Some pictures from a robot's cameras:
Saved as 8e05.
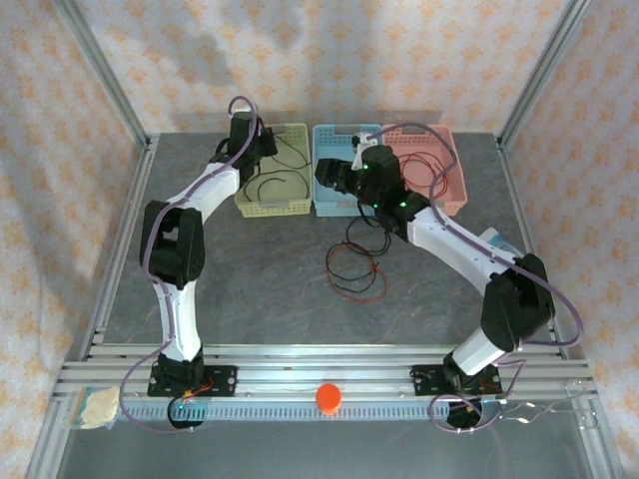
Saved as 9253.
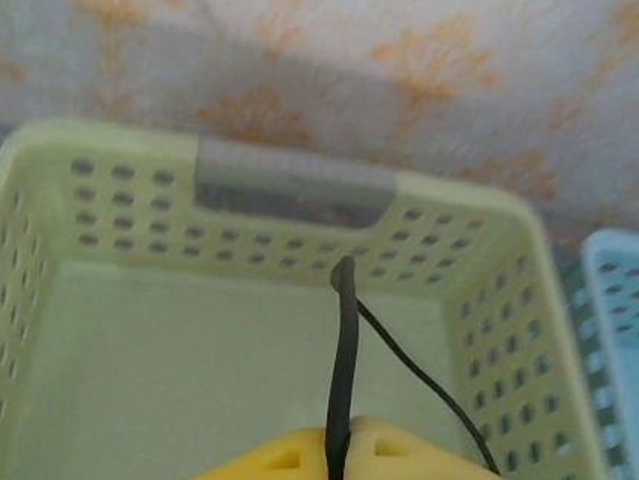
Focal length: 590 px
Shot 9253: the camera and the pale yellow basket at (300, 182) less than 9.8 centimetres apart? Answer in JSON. {"value": false}
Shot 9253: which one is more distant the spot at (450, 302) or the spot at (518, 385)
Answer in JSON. {"value": "spot at (450, 302)"}
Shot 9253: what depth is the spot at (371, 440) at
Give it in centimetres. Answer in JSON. {"value_cm": 8.3}
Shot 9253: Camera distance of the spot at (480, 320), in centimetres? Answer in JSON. {"value_cm": 27.2}
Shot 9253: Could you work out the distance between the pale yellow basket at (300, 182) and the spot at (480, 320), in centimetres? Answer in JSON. {"value_cm": 10.9}
